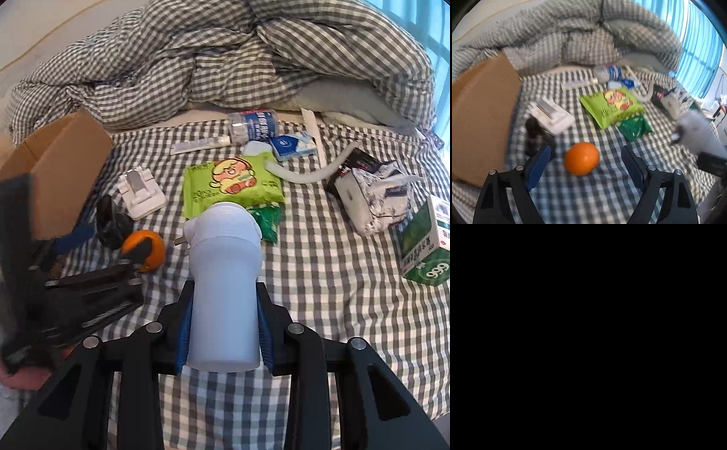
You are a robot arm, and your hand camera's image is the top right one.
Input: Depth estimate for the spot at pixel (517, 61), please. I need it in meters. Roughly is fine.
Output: 0.30 meters
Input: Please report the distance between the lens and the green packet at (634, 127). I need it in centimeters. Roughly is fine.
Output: 21 centimeters
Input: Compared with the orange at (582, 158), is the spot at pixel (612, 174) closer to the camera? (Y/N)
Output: N
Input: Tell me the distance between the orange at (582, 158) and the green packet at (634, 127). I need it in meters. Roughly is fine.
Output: 0.14 meters
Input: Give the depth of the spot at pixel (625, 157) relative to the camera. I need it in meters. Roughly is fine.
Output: 0.10 meters
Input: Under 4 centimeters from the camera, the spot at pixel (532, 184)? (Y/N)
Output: N
